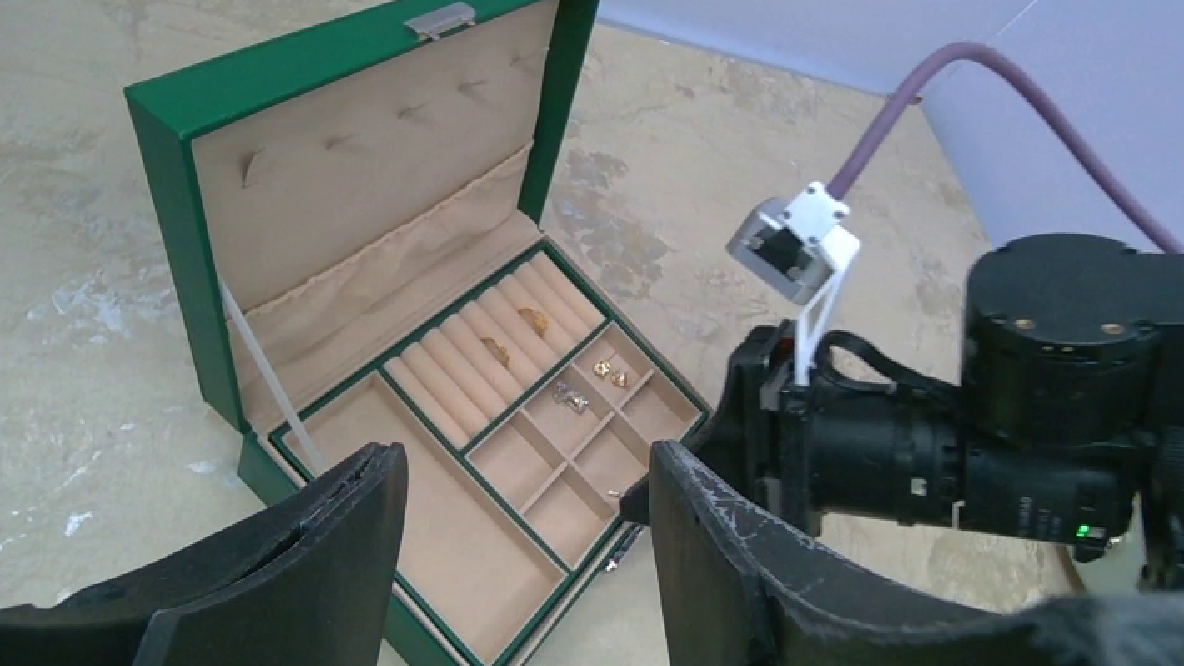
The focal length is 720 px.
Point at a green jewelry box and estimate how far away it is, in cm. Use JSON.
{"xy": [397, 319], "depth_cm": 39.6}
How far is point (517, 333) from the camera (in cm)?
43.0
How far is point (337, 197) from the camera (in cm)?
31.3
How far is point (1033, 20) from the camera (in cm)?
84.0
